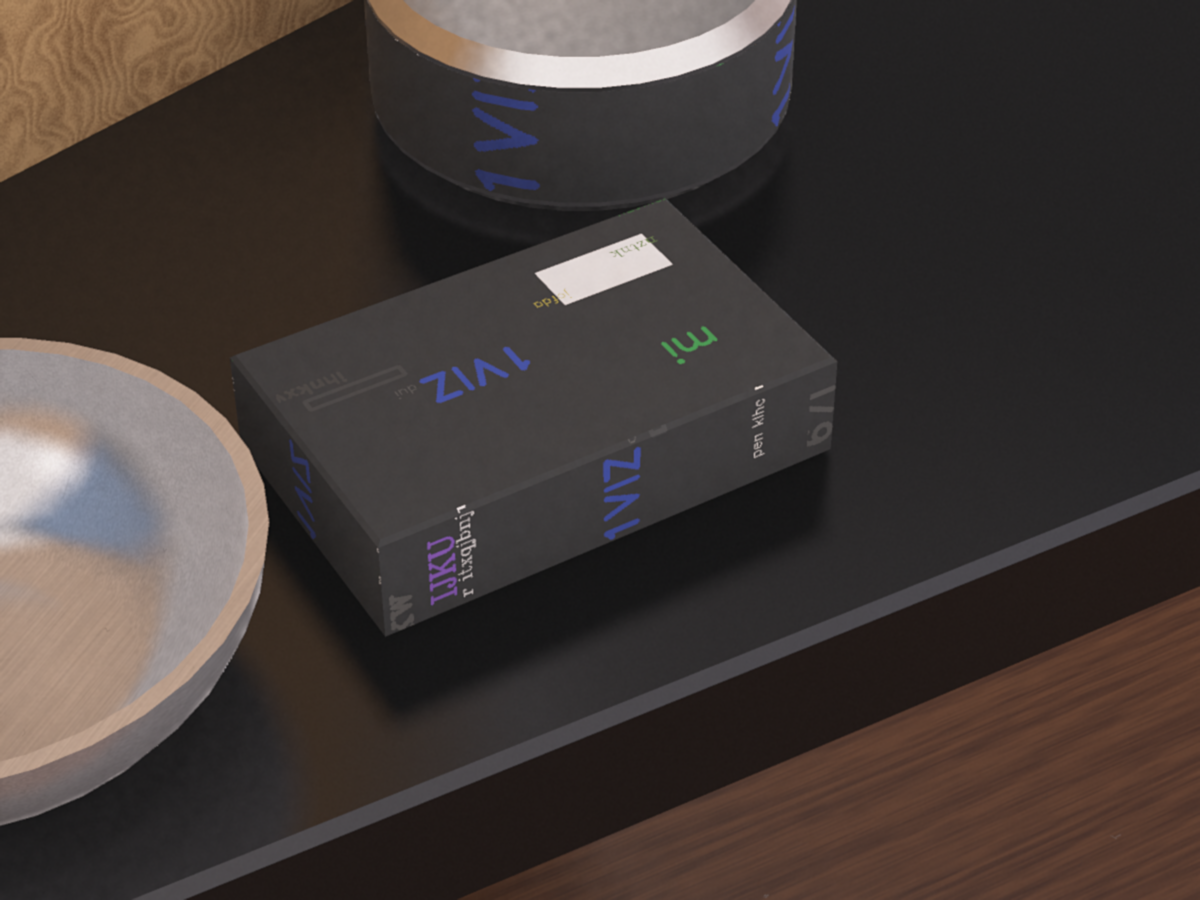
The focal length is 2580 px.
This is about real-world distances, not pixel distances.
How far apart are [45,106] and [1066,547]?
0.710 ft

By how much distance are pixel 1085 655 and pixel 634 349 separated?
1.23m

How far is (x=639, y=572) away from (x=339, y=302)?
0.09 metres

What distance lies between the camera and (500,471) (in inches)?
16.12

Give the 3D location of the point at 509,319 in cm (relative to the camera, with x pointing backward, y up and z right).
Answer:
(-43.8, 2.2, -1.5)

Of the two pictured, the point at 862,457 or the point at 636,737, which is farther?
the point at 862,457

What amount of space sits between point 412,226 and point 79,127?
0.241 ft

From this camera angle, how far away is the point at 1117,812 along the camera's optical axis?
152.3 centimetres

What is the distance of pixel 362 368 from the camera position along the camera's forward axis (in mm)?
429

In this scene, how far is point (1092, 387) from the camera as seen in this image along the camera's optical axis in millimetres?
457

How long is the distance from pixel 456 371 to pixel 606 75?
76mm

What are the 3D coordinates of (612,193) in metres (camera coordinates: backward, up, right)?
(-0.489, 0.049, 0.002)

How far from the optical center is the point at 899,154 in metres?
0.51

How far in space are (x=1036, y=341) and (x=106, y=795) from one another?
0.19 m

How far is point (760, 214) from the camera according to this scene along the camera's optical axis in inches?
19.52

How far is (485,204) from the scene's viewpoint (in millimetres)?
498

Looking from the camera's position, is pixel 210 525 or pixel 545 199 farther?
pixel 545 199

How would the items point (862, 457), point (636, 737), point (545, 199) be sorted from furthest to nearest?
point (545, 199), point (862, 457), point (636, 737)

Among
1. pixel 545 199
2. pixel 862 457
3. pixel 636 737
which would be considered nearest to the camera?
pixel 636 737

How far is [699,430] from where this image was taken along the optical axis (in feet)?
1.39

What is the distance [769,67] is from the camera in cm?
49.4

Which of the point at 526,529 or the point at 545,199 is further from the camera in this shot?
the point at 545,199

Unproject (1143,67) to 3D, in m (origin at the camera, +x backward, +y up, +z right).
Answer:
(-0.534, 0.079, 0.113)
